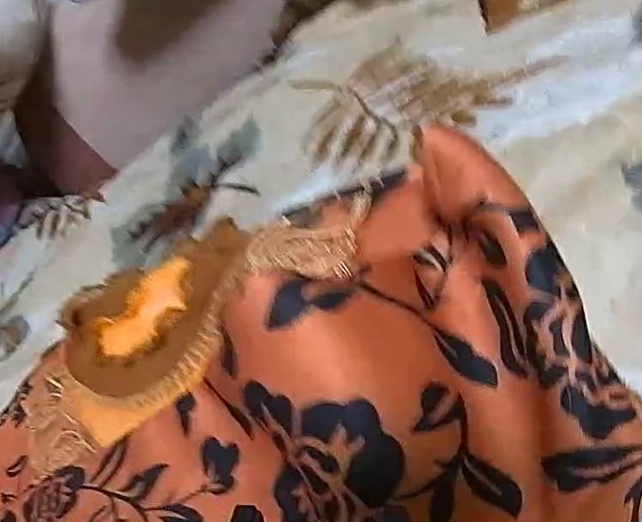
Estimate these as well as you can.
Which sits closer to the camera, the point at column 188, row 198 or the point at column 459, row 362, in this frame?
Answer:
The point at column 459, row 362
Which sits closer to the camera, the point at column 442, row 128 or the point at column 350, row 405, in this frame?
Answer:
The point at column 350, row 405
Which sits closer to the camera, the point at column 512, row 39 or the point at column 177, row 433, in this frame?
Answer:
The point at column 177, row 433
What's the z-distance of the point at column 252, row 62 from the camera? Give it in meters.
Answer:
0.459 m
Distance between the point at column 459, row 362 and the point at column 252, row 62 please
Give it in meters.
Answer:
0.378 m
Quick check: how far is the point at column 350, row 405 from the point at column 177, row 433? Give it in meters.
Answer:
0.110 m
